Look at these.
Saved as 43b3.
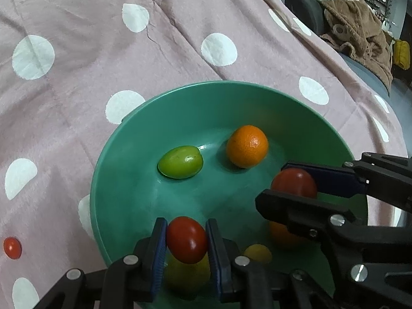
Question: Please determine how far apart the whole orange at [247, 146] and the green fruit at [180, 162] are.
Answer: 6.6 centimetres

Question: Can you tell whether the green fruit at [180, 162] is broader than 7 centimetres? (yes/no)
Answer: No

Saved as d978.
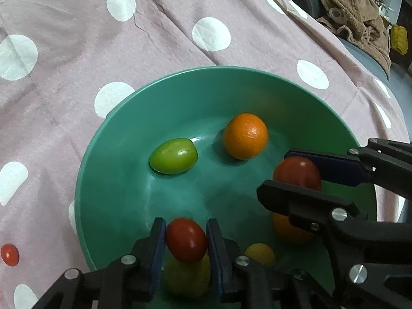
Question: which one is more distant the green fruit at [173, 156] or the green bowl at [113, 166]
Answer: The green fruit

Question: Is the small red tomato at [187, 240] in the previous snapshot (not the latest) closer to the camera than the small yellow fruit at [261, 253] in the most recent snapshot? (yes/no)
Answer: Yes

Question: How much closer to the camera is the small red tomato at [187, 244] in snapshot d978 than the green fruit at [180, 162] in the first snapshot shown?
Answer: 8.5 centimetres

